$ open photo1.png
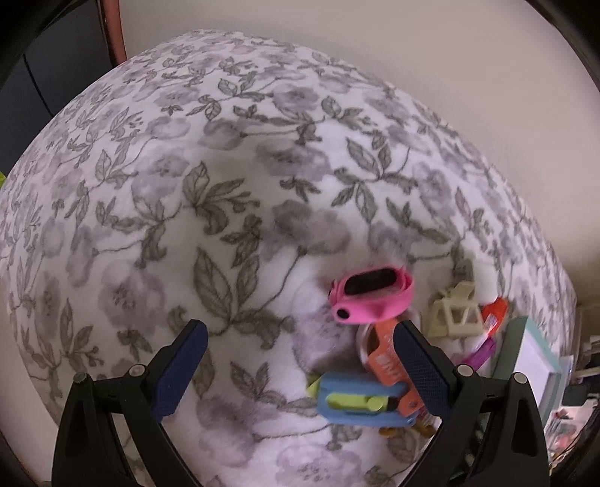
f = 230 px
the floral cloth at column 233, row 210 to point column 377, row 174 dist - 14.9 centimetres
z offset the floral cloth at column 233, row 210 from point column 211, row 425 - 5.6 centimetres
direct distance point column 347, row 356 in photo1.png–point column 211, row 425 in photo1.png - 11.7 centimetres
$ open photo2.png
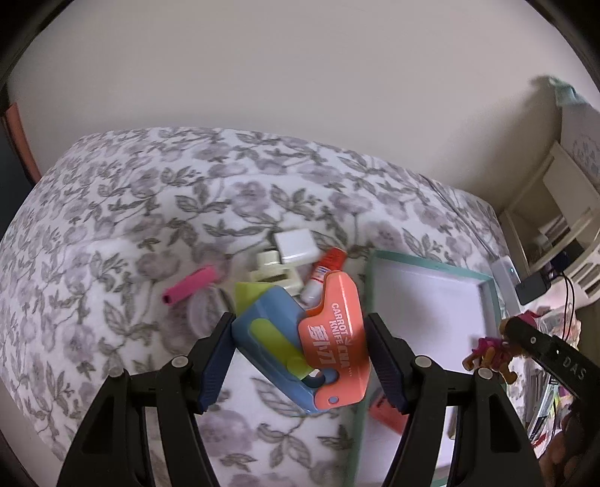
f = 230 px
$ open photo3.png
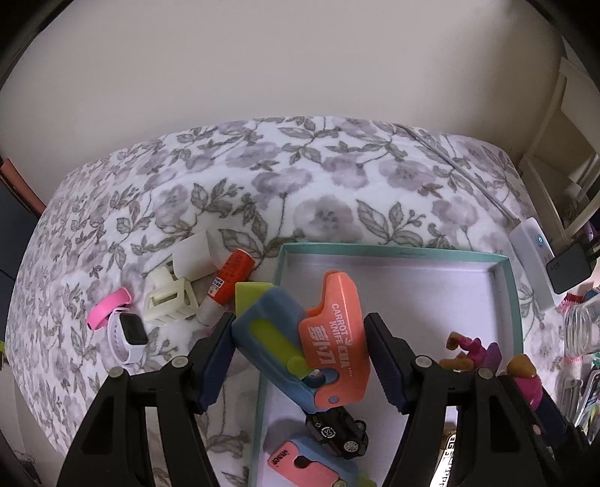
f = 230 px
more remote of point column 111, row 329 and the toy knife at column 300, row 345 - Point column 111, row 329
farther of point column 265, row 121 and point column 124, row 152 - Point column 124, row 152
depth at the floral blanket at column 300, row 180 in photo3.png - 26.3 centimetres
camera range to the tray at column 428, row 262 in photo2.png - 27.5 centimetres
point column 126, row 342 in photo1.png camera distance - 13.7 centimetres
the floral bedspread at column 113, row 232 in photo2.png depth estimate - 26.7 centimetres
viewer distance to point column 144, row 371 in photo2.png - 18.6 centimetres
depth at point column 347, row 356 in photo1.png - 16.0 centimetres
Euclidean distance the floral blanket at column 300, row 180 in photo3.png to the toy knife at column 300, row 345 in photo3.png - 20.9 centimetres
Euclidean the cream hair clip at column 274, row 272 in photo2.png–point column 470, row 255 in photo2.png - 34.4 centimetres
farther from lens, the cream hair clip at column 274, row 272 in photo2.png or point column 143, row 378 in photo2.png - The cream hair clip at column 274, row 272 in photo2.png
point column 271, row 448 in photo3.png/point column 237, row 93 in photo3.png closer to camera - Point column 271, row 448 in photo3.png
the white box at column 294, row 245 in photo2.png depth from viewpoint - 26.3 centimetres
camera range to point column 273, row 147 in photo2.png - 40.5 centimetres
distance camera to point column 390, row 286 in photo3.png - 19.4 centimetres
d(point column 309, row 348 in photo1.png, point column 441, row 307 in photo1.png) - 11.5 centimetres
